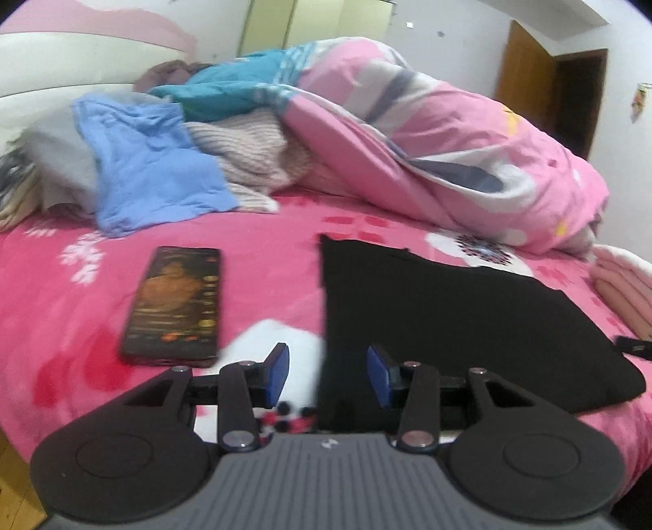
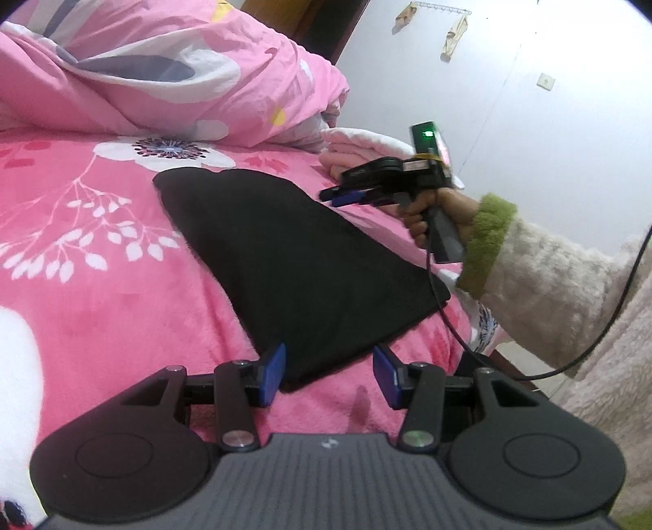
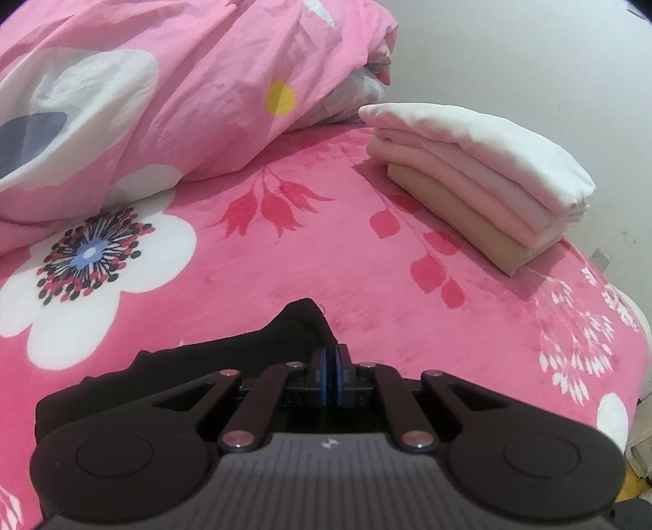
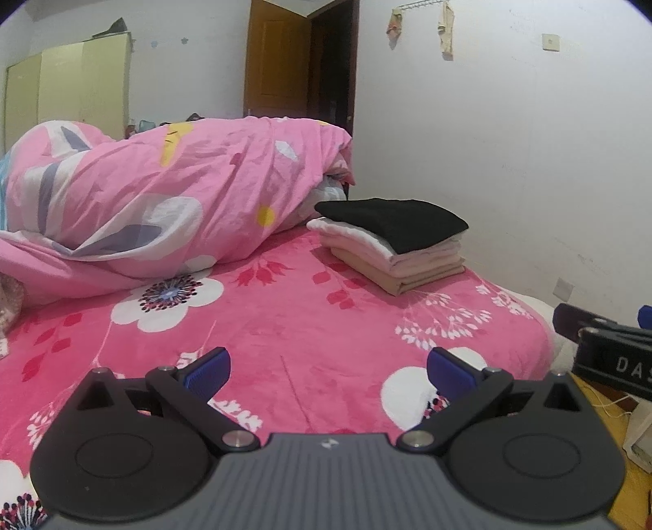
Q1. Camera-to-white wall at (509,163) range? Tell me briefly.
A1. 116.9 centimeters.

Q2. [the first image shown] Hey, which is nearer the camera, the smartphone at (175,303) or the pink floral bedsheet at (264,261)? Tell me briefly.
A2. the smartphone

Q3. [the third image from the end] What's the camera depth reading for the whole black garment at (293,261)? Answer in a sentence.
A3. I'd estimate 23.1 centimeters.

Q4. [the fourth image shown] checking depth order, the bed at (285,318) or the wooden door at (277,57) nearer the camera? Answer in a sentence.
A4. The bed is closest.

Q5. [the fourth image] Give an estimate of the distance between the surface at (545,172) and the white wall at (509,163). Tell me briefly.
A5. 19.2 centimeters or so.

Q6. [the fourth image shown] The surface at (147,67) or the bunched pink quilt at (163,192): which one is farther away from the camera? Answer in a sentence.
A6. The surface at (147,67) is further away.

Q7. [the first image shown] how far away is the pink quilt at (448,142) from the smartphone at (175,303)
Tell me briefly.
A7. approx 53.5 centimeters

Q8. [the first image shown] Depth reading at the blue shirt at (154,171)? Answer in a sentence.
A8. The depth is 40.6 centimeters.

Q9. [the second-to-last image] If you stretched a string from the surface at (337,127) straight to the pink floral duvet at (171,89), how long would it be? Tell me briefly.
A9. Around 39.7 centimeters, point to point.

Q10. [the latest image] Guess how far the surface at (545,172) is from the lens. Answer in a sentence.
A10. It's about 102.2 centimeters away.

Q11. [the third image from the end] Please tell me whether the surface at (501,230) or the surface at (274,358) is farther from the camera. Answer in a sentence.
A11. That's the surface at (501,230).

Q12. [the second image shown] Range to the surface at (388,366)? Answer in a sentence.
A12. Its depth is about 11.2 centimeters.

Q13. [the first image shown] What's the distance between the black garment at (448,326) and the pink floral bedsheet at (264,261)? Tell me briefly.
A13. Roughly 20.8 centimeters.

